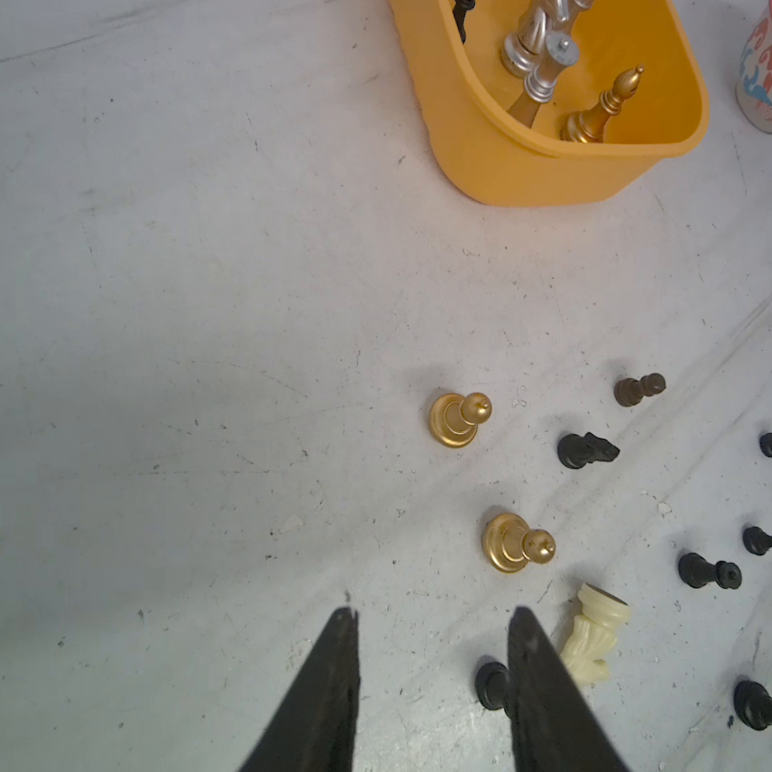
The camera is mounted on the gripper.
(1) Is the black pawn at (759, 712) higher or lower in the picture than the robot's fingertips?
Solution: lower
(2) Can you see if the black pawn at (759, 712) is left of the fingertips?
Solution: no
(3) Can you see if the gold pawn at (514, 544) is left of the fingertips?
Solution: no
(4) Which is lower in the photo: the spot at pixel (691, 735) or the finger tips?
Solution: the spot at pixel (691, 735)
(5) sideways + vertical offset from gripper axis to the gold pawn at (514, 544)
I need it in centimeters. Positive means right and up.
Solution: [4.1, -6.9]
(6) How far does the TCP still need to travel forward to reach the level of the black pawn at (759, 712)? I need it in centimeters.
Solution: 7.1
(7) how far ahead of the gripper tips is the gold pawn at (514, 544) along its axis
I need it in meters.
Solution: 0.087
